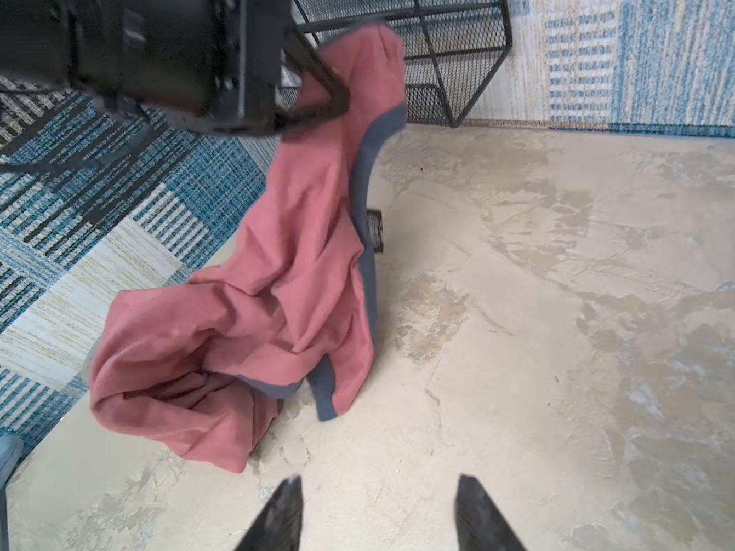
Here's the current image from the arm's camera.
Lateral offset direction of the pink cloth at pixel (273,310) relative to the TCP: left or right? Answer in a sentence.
In this image, the pink cloth at pixel (273,310) sits on the gripper's left.
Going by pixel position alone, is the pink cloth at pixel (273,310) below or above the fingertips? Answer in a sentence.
In the 2D image, the pink cloth at pixel (273,310) is above the fingertips.
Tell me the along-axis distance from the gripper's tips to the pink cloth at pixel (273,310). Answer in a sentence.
The approach-axis offset between the TCP and the pink cloth at pixel (273,310) is 19.1 centimetres.
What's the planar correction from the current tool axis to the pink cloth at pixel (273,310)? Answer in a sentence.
It's 8.0 centimetres to the left and 5.6 centimetres down in the gripper's frame.
